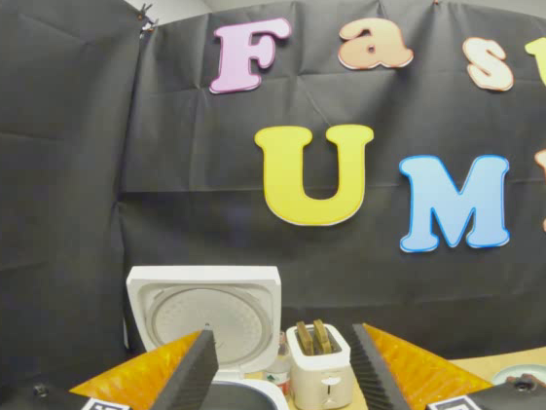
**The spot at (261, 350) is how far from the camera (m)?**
0.528

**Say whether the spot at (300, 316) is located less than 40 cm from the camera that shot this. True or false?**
False

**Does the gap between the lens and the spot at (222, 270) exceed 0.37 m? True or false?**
True

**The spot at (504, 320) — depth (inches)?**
29.4

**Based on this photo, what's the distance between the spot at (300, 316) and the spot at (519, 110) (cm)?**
107.2

